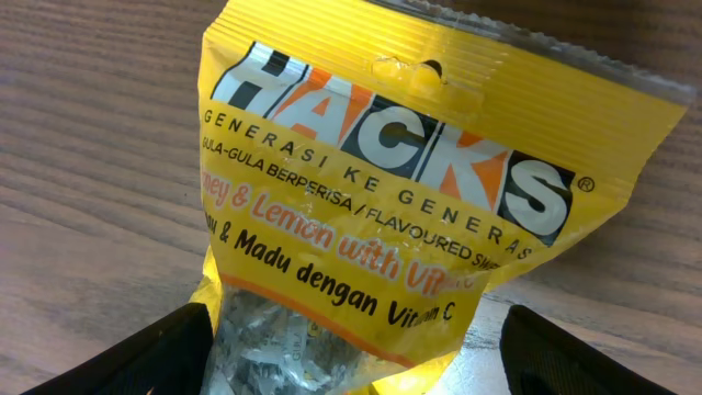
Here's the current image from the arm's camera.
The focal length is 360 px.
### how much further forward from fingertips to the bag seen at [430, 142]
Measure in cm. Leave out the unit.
0.6

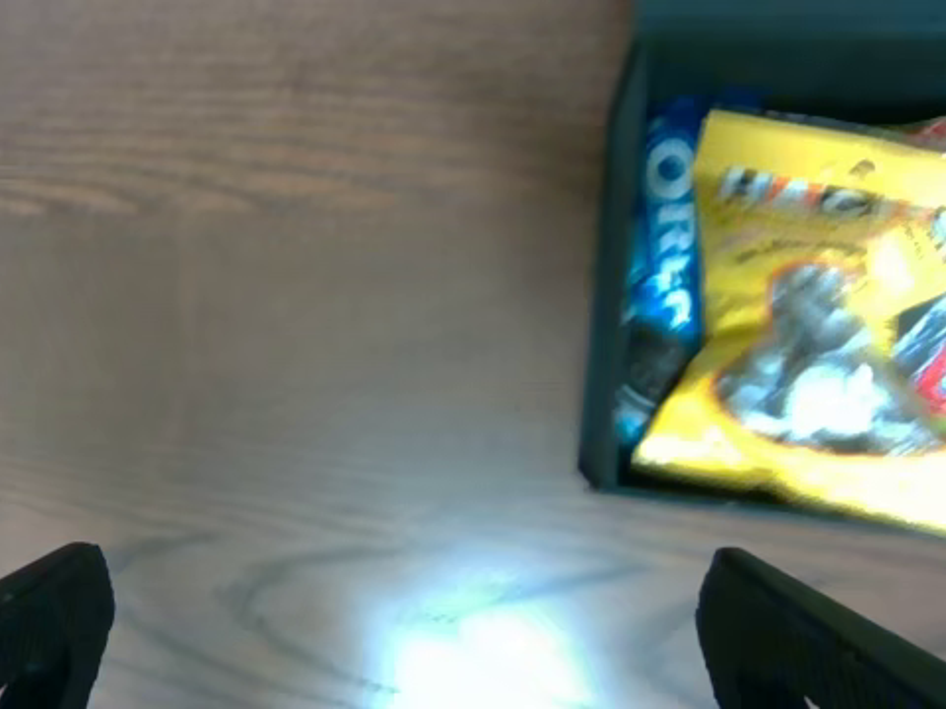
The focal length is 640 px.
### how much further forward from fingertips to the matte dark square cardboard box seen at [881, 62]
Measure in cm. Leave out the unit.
19.9

